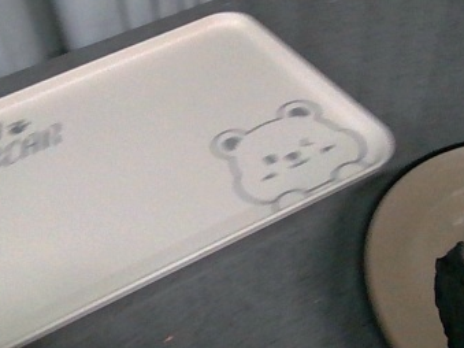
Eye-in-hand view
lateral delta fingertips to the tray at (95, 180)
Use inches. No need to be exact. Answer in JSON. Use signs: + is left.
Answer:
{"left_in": 2}
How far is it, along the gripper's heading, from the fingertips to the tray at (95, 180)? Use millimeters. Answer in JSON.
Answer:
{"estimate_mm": 325}
